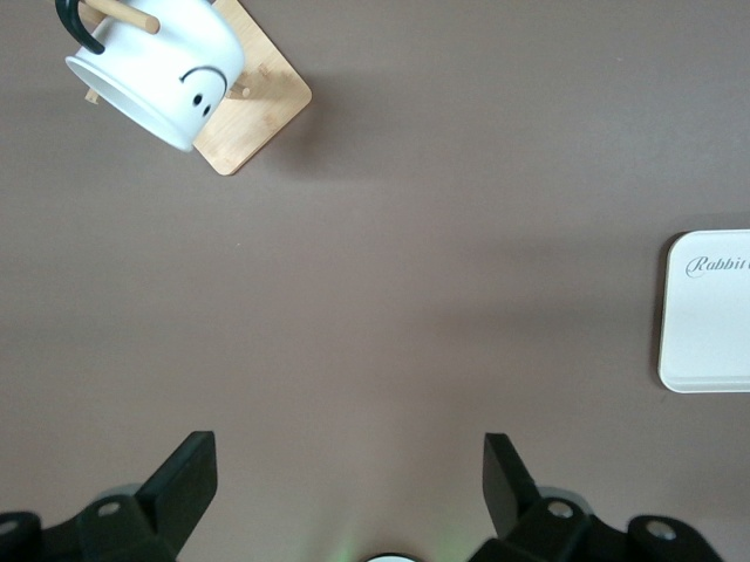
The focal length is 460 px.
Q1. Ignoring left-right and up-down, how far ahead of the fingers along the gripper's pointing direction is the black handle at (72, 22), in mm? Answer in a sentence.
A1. Along where the gripper points, the separation between its tips and the black handle at (72, 22) is 124 mm.

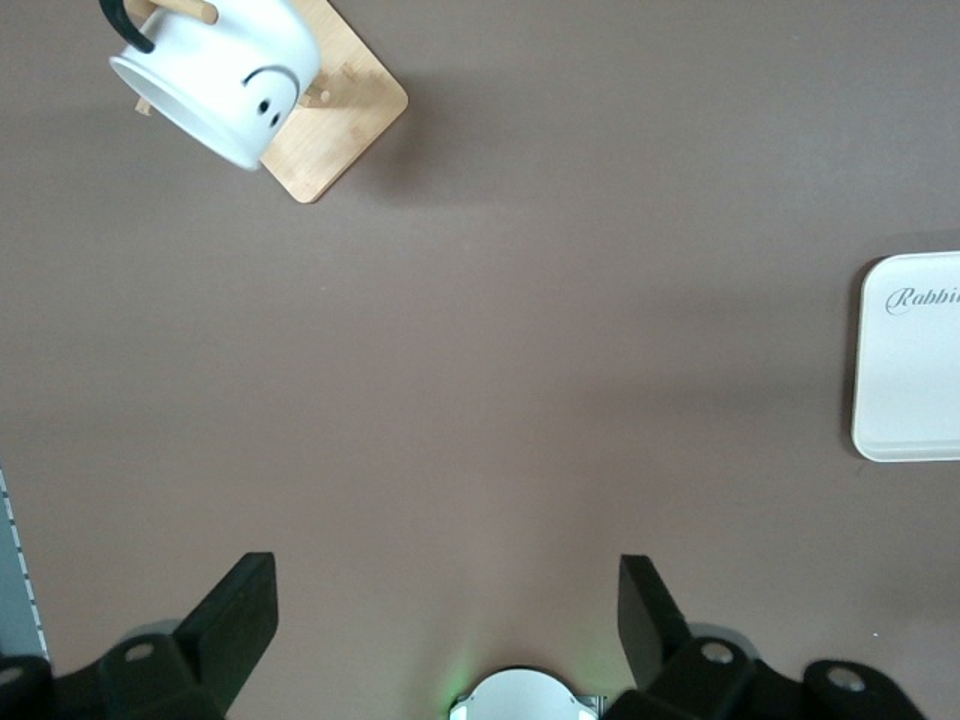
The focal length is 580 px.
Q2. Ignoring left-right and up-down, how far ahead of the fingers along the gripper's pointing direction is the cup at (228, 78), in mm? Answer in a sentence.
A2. Along where the gripper points, the separation between its tips and the cup at (228, 78) is 178 mm.

